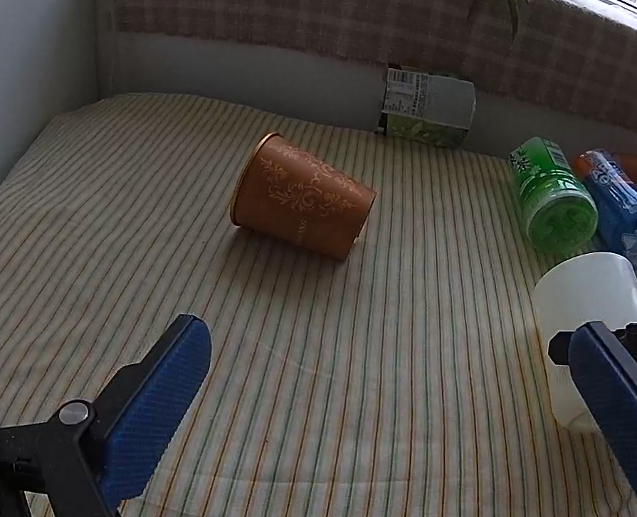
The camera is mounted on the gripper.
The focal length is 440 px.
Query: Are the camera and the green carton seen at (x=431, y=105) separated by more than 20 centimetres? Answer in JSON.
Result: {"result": true}
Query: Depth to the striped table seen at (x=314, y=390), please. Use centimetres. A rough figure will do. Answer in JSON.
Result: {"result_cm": 24}
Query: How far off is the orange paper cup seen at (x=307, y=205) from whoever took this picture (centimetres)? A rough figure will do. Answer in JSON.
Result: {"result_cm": 28}
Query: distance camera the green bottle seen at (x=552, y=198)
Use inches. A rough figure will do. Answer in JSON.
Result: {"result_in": 12}
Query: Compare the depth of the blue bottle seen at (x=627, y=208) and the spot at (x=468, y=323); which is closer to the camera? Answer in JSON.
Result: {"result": "spot at (x=468, y=323)"}
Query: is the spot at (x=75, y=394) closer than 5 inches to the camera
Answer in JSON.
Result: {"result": false}
